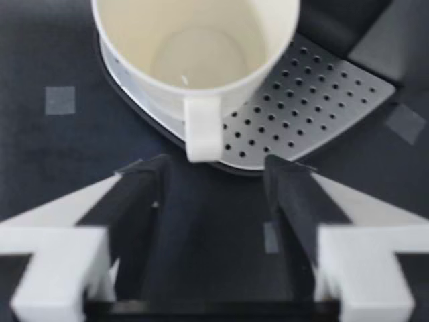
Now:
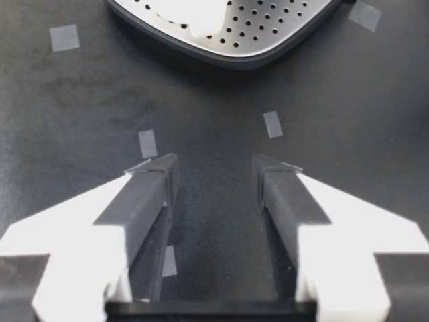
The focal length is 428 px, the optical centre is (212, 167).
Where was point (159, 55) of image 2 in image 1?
[160, 136]
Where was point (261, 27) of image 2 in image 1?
[276, 137]
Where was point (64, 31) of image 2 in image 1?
[60, 92]
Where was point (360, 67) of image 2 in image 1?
[388, 186]
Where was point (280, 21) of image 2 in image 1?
[300, 133]
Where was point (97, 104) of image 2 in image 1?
[82, 183]
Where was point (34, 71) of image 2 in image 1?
[21, 134]
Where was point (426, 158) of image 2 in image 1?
out of view
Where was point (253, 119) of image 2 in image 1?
[251, 228]
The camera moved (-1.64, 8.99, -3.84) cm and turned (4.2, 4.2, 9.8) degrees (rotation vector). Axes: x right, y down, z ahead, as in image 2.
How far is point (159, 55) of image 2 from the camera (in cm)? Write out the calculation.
Same point in image 1: (160, 136)
Lens distortion: small
With the camera's turn undone = (160, 136) rotated by (-4.2, -4.2, -9.8) degrees = (126, 179)
Shift in y = 179 - 55 = 124 px
Pixels from centre = 179 - 167 = 12 px
Depth = (focal length · move down - pixels from centre · move ahead) / shift = (428 · 8.99 - 12 · (-3.84)) / 124 = (3847.72 - (-46.08)) / 124 = 3893.8 / 124 = 31.4 cm
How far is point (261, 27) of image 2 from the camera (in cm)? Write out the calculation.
Same point in image 1: (276, 137)
Lens distortion: small
With the camera's turn undone = (276, 137) rotated by (-4.2, -4.2, -9.8) degrees = (241, 161)
Shift in y = 161 - 27 = 134 px
Pixels from centre = 161 - 167 = -6 px
Depth = (focal length · move down - pixels from centre · move ahead) / shift = (428 · 8.99 - (-6) · (-3.84)) / 134 = (3847.72 - 23.04) / 134 = 3824.68 / 134 = 28.5 cm
